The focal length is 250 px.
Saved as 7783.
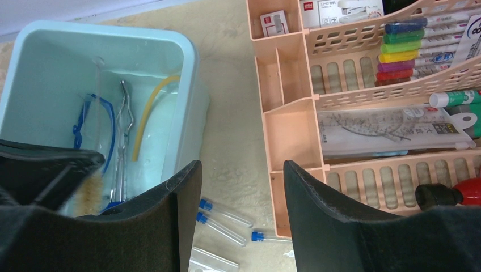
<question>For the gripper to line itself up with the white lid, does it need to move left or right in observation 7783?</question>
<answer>right</answer>
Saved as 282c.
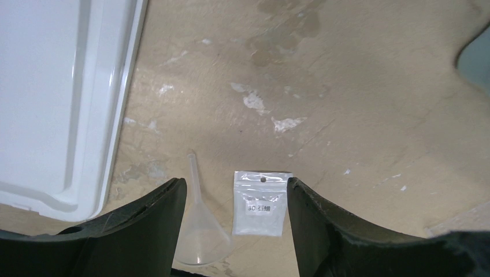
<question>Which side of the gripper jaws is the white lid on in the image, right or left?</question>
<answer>left</answer>
